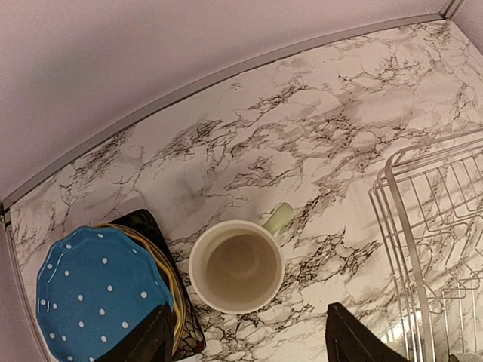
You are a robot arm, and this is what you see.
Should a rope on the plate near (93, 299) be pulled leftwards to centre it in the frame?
No.
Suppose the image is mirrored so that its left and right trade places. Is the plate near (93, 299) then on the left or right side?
Right.
